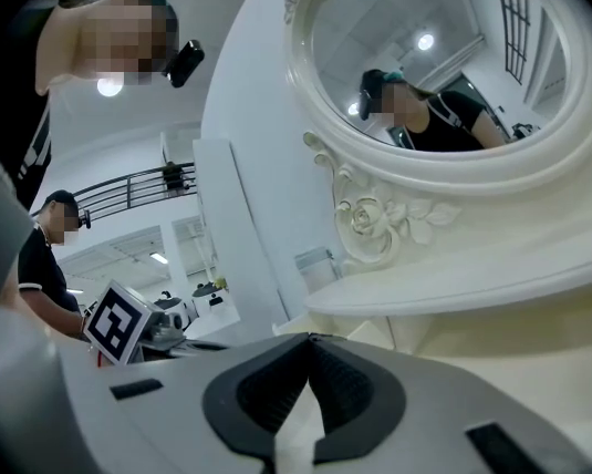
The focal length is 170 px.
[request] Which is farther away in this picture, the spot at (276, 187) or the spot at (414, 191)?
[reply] the spot at (276, 187)
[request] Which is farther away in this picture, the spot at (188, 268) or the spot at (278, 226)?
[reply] the spot at (188, 268)
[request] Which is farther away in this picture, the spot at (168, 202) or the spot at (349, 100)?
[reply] the spot at (168, 202)
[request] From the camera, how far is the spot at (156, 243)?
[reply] about 3.430 m
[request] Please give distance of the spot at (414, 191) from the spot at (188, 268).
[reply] about 4.379 m
